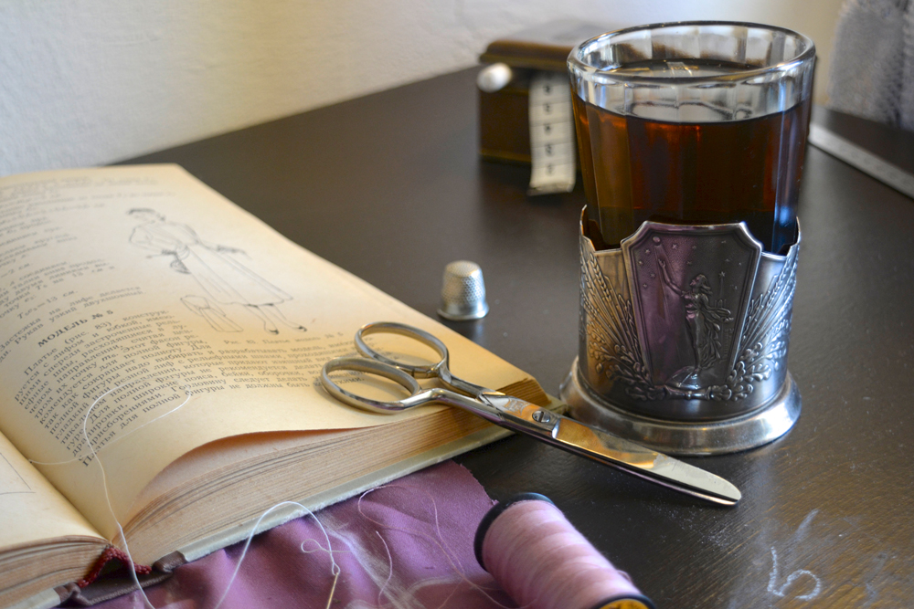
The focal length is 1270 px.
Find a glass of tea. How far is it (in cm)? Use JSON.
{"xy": [693, 126], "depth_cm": 33.7}
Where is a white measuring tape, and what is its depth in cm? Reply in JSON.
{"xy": [551, 134], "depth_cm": 57.4}
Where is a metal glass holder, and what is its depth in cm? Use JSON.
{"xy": [685, 340], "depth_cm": 36.0}
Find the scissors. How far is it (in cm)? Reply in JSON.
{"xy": [515, 416], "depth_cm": 36.2}
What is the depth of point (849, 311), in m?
0.447
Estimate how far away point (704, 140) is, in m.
0.339
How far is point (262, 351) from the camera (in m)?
0.395
